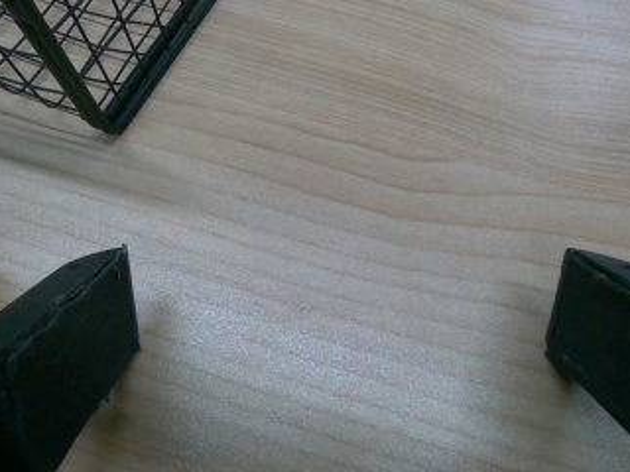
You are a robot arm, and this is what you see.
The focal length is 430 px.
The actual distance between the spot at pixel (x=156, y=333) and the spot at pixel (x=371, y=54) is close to 10.3 centimeters.
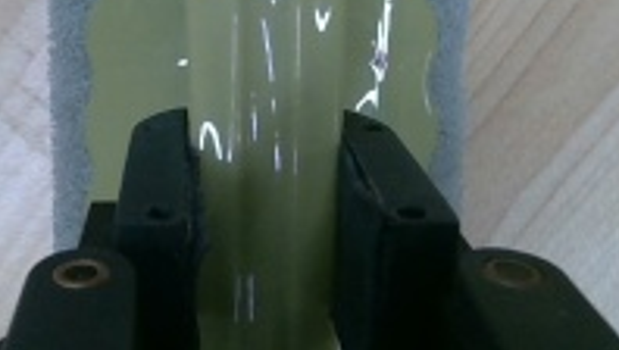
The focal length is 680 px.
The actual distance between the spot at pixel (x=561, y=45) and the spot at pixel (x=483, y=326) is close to 11.0 centimeters.
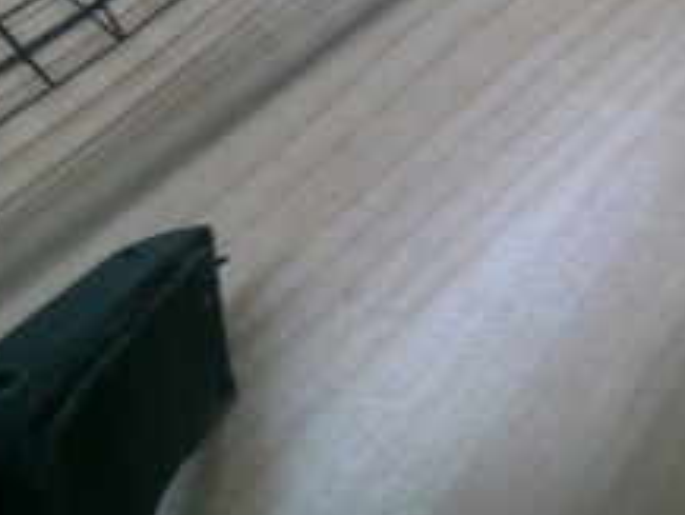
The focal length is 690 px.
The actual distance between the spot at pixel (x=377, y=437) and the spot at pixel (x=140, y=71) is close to 7.4 centimeters.
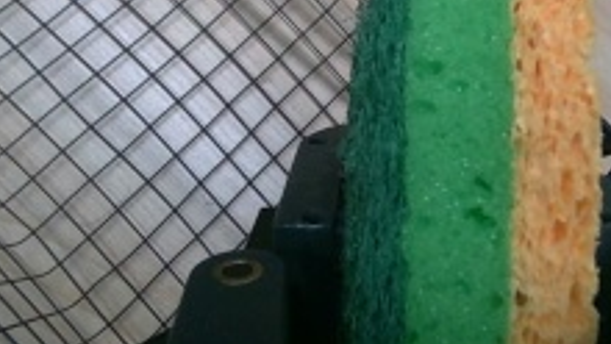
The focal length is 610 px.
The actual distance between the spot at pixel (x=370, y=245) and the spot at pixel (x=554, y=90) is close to 2.6 centimeters.
